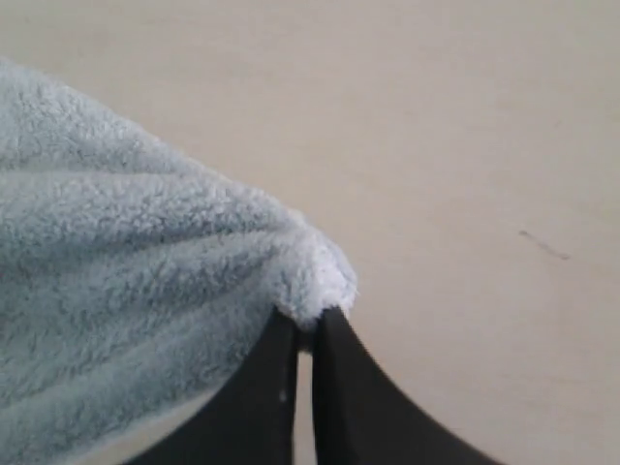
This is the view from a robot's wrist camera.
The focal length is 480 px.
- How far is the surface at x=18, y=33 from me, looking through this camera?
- 26.1 cm
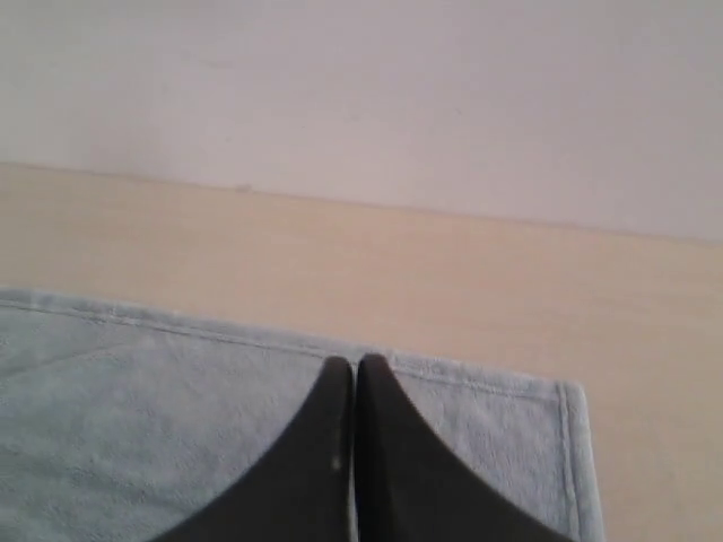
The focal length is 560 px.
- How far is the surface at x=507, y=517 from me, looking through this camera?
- 6.4 cm
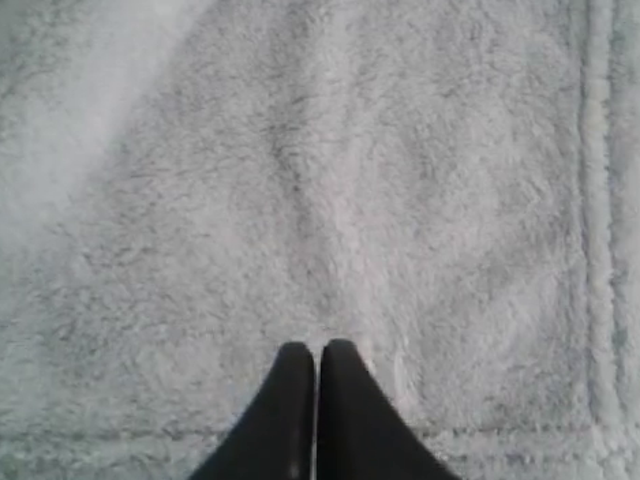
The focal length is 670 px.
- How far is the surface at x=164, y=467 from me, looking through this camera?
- 16.2 cm
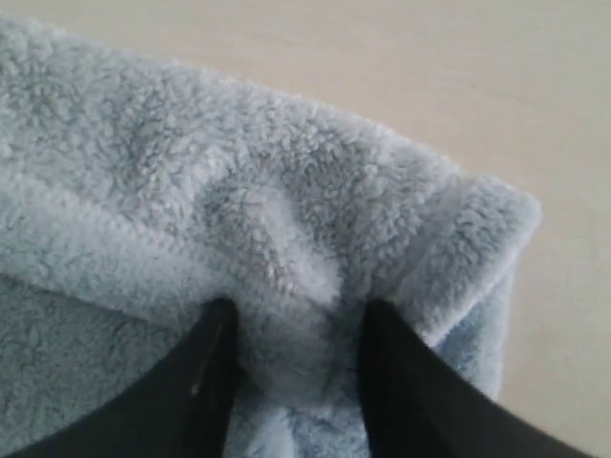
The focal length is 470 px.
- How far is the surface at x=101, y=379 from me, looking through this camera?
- 11.9 cm
